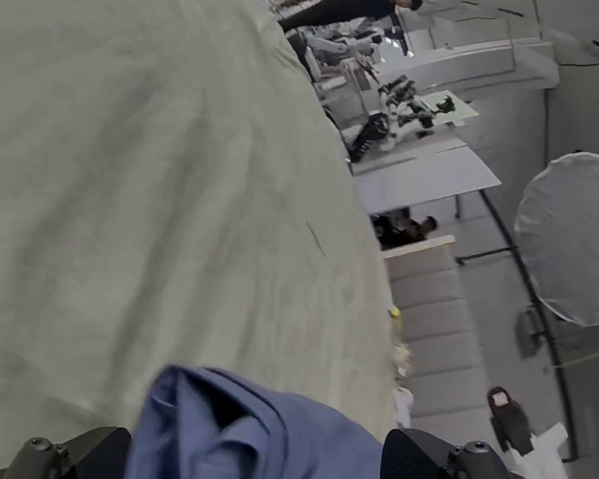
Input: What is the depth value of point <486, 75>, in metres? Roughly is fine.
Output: 4.96 metres
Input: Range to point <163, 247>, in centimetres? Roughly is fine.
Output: 15 centimetres
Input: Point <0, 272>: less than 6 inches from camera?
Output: yes
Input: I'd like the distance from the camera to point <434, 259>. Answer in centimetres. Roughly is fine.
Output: 140 centimetres
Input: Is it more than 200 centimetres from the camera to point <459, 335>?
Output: no
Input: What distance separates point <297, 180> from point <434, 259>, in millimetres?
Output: 1177 millimetres
